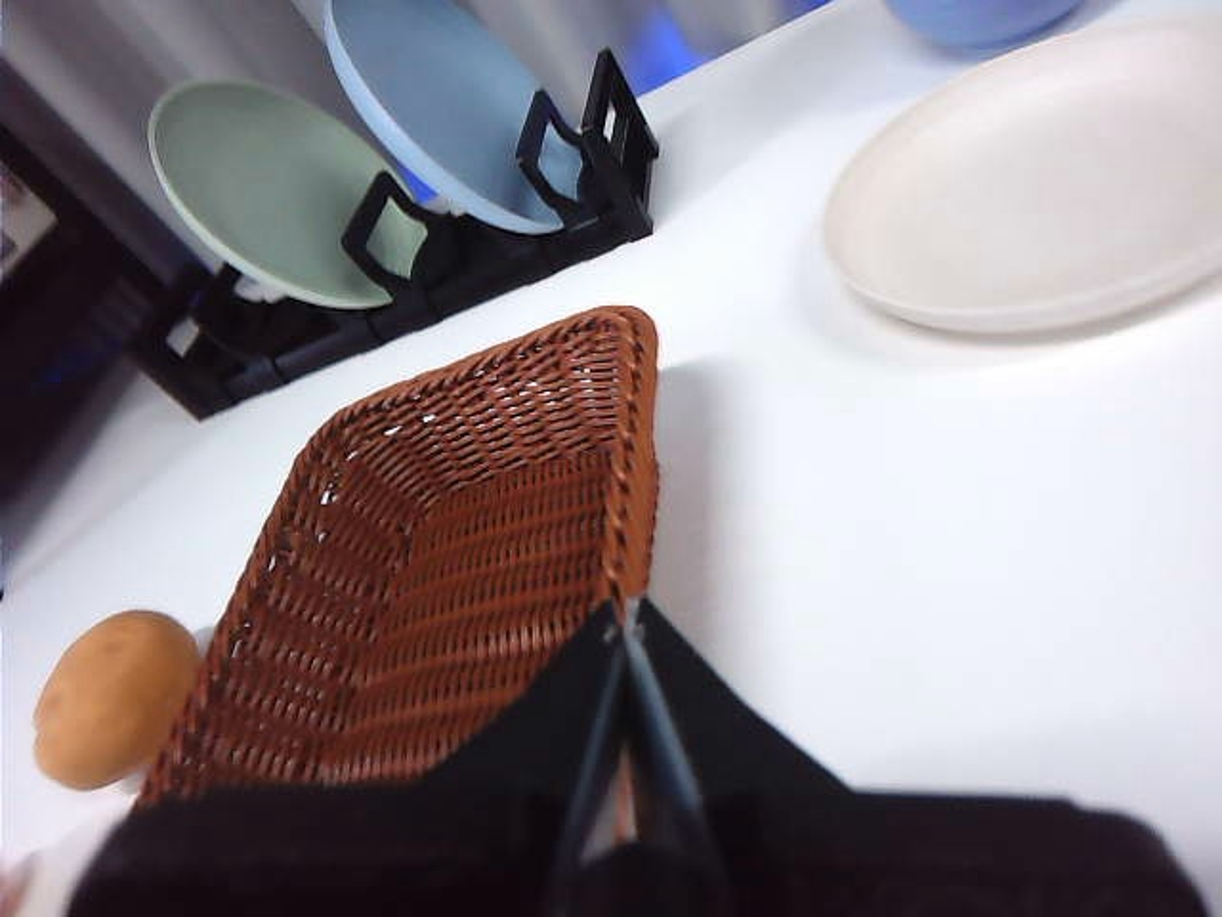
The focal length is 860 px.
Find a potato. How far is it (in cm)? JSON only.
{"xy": [111, 698], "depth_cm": 38.6}
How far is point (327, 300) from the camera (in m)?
0.59
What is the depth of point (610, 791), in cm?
10.5
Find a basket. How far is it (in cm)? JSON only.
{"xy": [464, 511], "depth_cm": 43.5}
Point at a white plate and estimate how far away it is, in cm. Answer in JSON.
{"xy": [1045, 195], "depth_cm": 39.8}
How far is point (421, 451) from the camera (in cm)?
44.2
